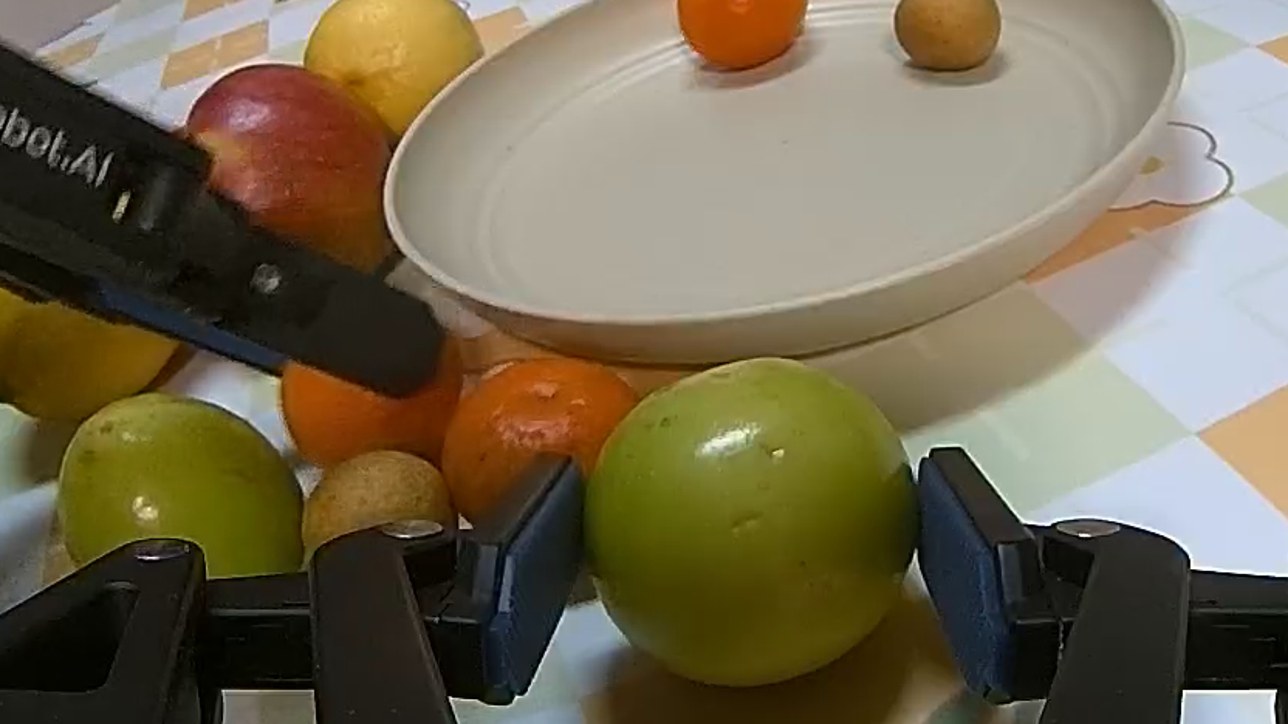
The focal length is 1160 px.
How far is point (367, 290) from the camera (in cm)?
19.0
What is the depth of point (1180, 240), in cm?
23.4
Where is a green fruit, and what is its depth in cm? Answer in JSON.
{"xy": [751, 549], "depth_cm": 12.5}
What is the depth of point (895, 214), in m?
0.261
